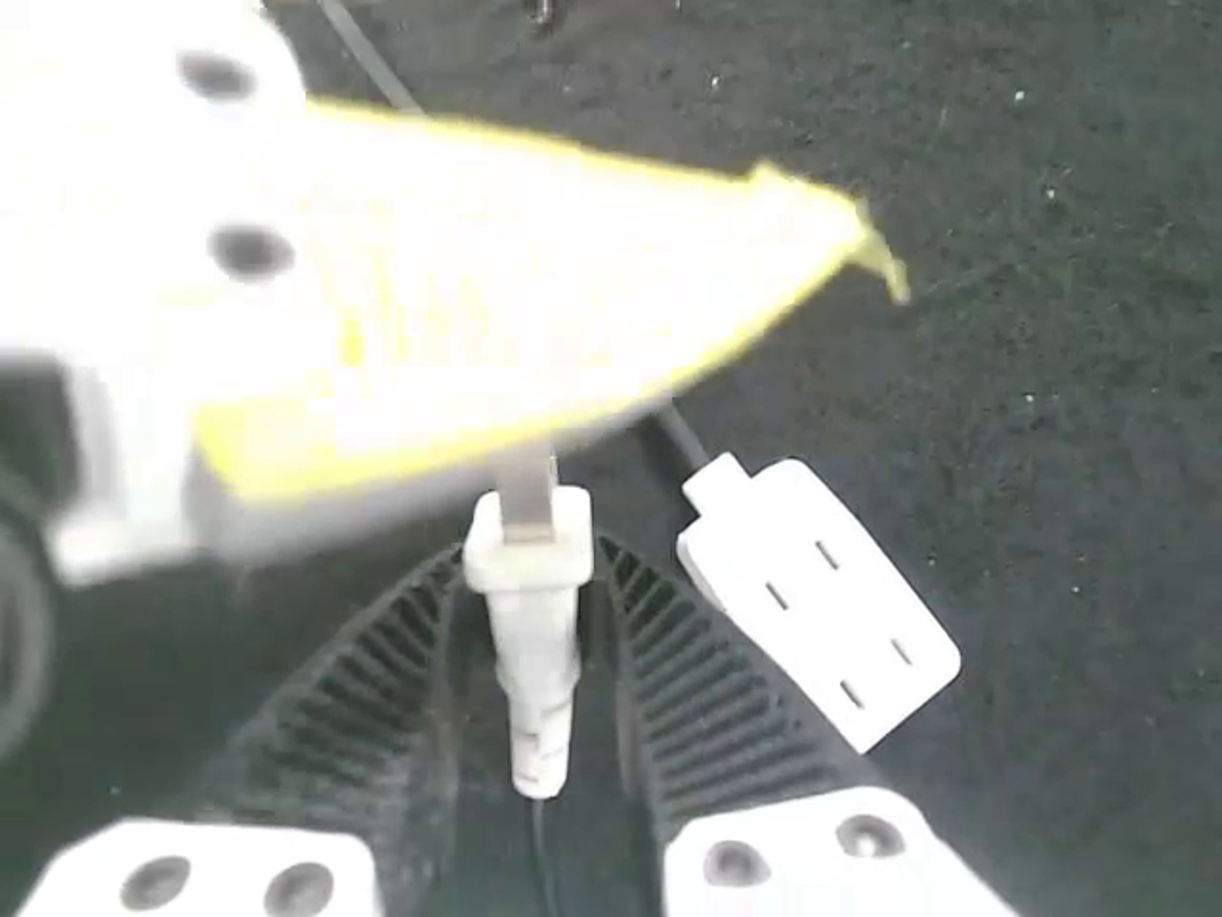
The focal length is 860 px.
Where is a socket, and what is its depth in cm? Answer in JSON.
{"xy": [821, 616], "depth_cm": 15.3}
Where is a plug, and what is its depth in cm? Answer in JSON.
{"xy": [539, 669], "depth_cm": 11.8}
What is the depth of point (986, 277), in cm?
18.5
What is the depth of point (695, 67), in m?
0.187
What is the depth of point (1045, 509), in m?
0.179
